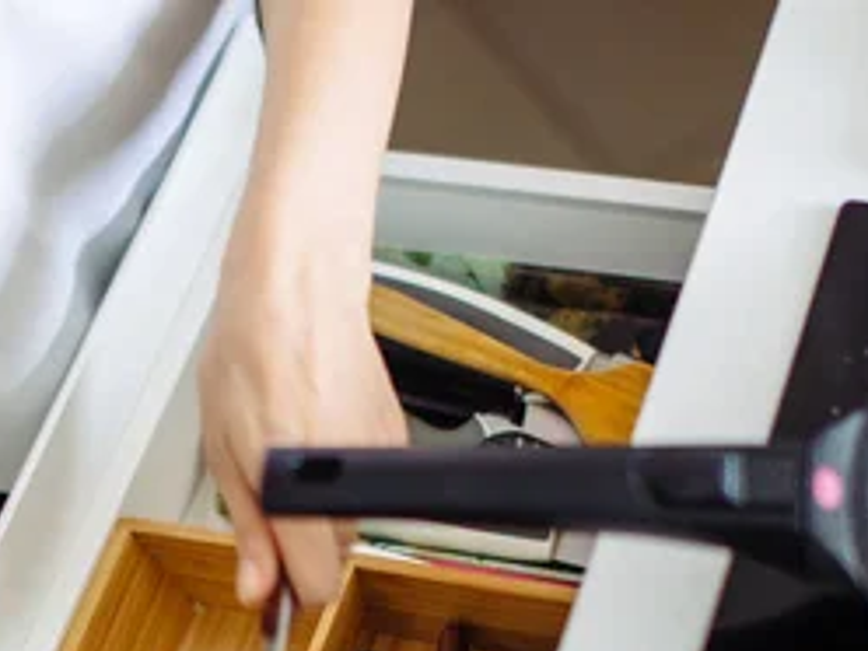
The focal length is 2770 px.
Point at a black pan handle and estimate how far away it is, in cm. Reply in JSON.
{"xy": [593, 491], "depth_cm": 92.6}
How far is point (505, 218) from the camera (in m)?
1.264
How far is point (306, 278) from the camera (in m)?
1.082
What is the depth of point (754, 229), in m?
1.109
